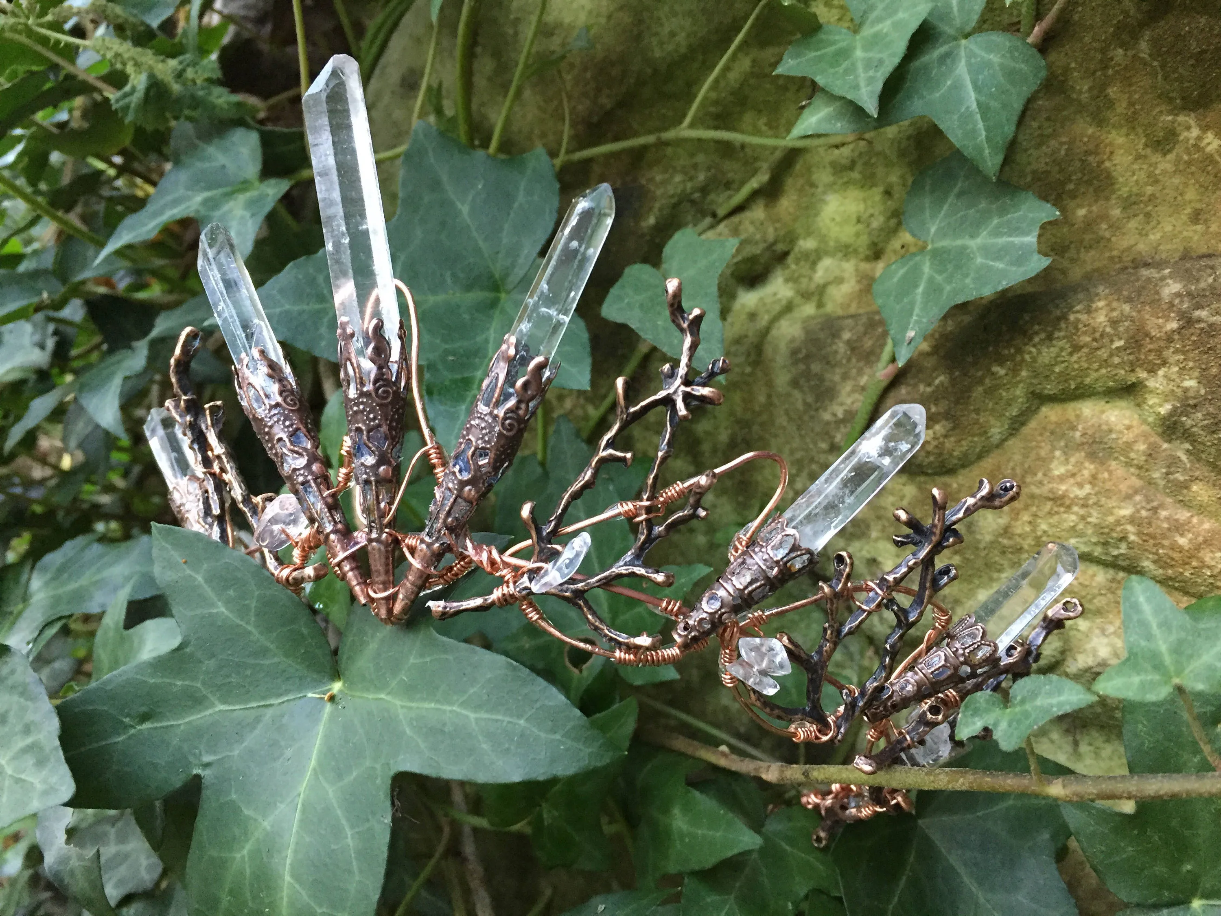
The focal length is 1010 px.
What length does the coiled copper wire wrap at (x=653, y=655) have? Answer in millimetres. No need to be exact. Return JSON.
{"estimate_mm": 13}

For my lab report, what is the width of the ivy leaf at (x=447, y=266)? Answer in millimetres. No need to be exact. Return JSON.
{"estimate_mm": 53}

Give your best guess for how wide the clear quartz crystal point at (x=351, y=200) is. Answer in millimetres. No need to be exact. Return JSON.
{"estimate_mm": 8}

